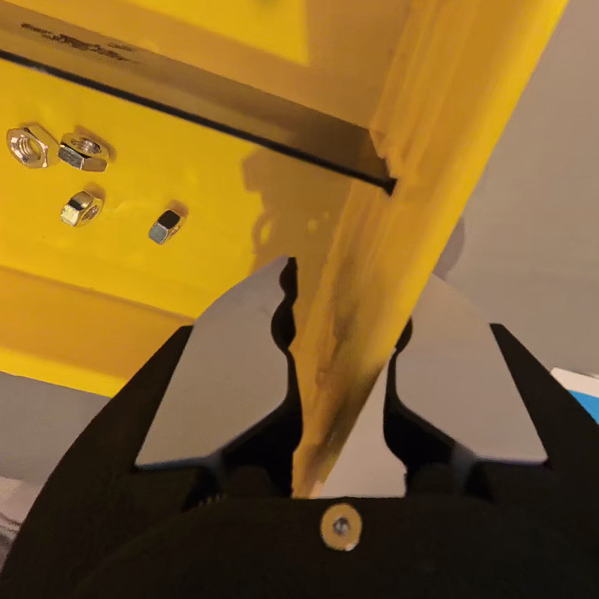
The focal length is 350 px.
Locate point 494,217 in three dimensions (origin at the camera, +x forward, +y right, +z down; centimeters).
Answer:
(15.4, 9.3, -3.9)

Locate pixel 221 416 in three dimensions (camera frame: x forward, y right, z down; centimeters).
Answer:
(7.5, -1.4, 2.3)

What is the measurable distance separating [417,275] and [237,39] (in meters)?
0.125

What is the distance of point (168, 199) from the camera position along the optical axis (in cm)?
17.9

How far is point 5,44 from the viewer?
0.092 meters

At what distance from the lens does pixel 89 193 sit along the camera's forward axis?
0.185 m

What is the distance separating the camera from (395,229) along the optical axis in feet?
0.265

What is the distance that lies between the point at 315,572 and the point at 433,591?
0.015 metres

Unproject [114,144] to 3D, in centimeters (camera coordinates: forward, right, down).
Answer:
(16.9, -8.1, -7.1)

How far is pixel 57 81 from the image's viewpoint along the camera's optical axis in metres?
0.159

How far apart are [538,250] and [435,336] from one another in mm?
114

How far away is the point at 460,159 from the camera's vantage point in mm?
56

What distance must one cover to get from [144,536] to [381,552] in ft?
0.109

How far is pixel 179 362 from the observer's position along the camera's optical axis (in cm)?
8.8

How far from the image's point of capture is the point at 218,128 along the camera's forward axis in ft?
0.281

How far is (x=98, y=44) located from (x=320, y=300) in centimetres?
12.9

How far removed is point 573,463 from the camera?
0.058 metres
